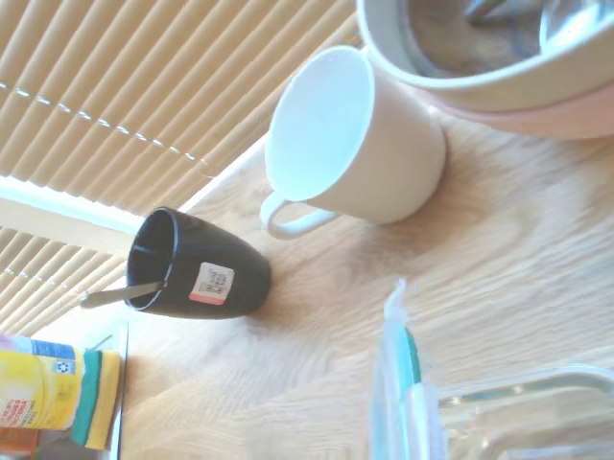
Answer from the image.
* **nearer to lens (point (108,157) / point (375,69)):** point (375,69)
* **point (531,334)-to-point (400,207) depth gap (inches):** 3
* **farther one between point (83,215) and point (567,149):** point (83,215)
* **the container at pixel (523,413) distance to camera (inches):** 12
